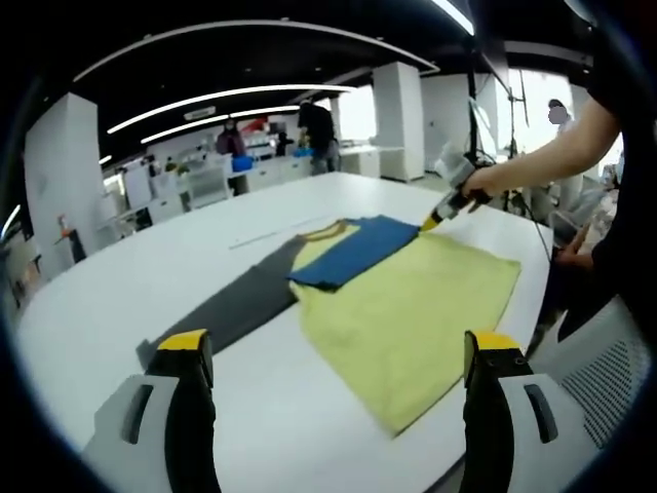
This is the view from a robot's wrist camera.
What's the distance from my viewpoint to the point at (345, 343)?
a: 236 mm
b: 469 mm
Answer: a
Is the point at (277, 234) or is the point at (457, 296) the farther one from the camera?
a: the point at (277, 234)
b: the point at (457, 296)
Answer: a
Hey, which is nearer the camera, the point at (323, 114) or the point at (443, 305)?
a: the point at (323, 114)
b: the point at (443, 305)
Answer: b
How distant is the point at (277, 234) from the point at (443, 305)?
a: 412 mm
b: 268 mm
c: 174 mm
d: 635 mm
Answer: a
